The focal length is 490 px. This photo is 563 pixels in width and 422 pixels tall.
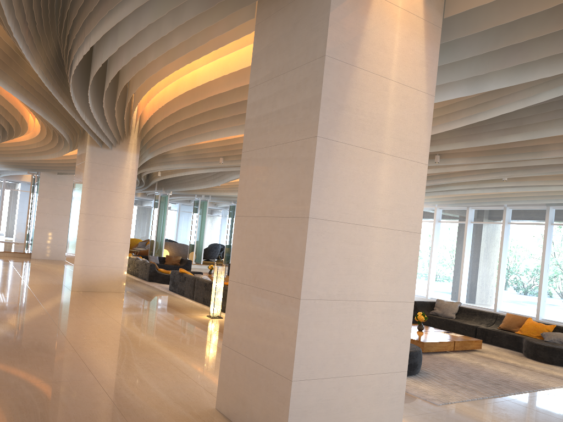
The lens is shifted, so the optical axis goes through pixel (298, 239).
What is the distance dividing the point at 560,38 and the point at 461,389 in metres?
4.21

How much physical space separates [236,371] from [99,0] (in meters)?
3.76

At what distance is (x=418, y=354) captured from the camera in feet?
22.2

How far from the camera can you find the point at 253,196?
176 inches

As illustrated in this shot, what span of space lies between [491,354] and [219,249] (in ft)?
68.1

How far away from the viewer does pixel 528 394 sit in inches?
253

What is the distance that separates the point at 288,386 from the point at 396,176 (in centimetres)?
196

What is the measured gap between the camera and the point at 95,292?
1183 cm

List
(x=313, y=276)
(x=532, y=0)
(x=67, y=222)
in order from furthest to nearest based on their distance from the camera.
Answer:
1. (x=67, y=222)
2. (x=532, y=0)
3. (x=313, y=276)

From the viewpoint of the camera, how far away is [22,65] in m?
7.18

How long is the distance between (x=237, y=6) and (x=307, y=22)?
35.2 inches

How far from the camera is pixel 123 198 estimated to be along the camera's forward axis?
12231 millimetres

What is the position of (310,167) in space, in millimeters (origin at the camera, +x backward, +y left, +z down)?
(-3756, -92, -549)

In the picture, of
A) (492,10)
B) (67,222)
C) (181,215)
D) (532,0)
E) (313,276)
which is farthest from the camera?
(181,215)

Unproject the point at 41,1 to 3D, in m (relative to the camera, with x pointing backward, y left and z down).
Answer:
(-4.90, 2.58, -2.39)

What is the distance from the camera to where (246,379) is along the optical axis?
4276 millimetres

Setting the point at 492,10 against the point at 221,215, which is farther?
the point at 221,215

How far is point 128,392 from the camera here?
4942 millimetres

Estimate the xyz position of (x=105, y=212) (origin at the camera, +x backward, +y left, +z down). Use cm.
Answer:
(-1201, 474, -66)

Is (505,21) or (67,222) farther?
(67,222)

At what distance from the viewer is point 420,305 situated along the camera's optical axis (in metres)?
11.8

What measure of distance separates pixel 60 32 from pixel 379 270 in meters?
5.14

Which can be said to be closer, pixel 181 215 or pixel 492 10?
pixel 492 10
